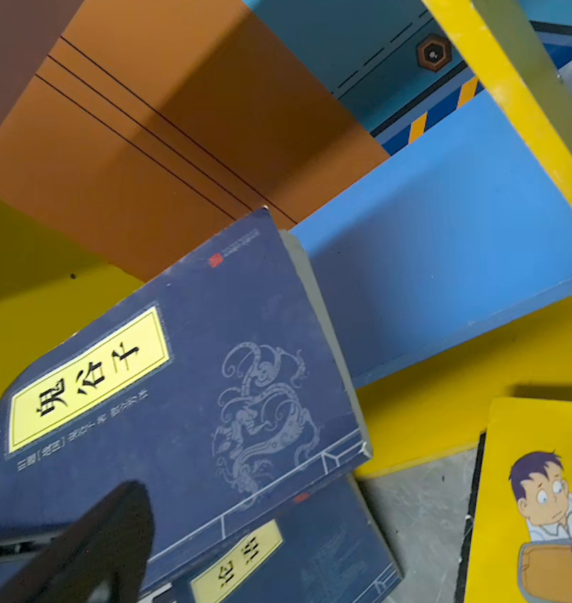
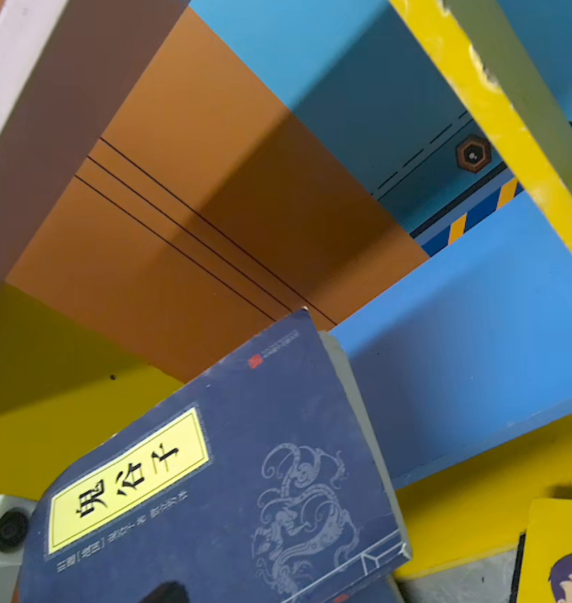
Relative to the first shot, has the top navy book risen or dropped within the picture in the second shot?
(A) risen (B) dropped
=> B
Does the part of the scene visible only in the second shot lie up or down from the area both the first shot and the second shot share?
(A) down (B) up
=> B
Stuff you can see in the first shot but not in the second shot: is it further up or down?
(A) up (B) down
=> B
